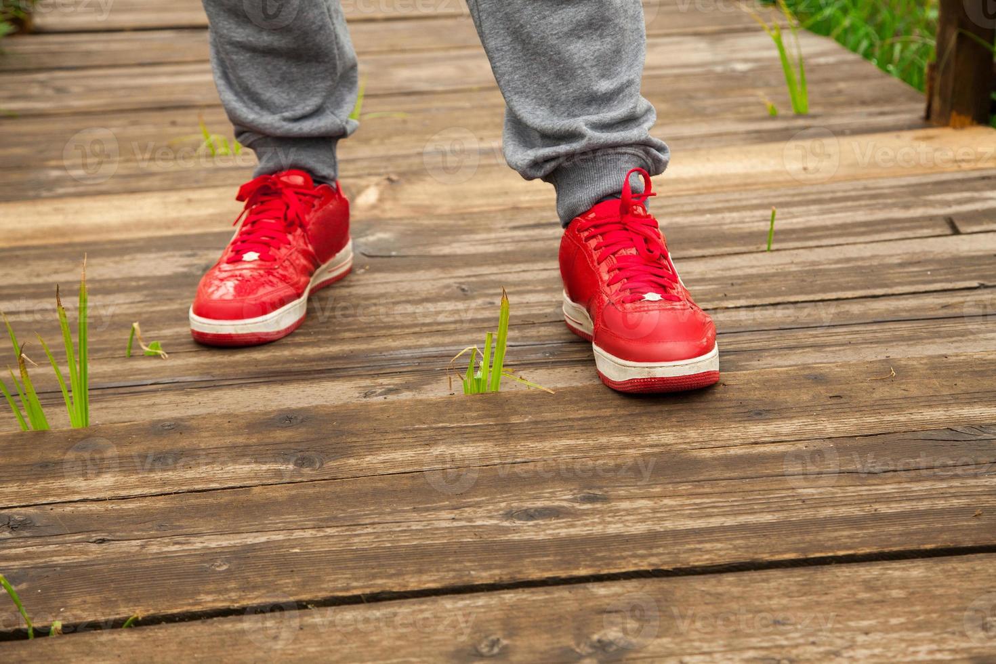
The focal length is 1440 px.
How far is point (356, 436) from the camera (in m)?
1.192
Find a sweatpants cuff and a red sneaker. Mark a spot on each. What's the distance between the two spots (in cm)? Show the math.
Sweatpants cuff: pixel (595, 179), depth ~ 130.1 cm
Red sneaker: pixel (633, 299), depth ~ 124.3 cm
Gap across the image ~ 11.4 cm
Depth gap = 130.1 - 124.3 = 5.8 cm
Straight-line distance = sqrt(gap across the image**2 + depth gap**2) = sqrt(11.4**2 + 5.8**2) = 12.8 cm
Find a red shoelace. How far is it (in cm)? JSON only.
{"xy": [633, 247], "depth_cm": 127.9}
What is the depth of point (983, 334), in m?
1.295
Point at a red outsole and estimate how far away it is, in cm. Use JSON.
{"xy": [260, 335], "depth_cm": 135.6}
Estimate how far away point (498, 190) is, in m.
1.760
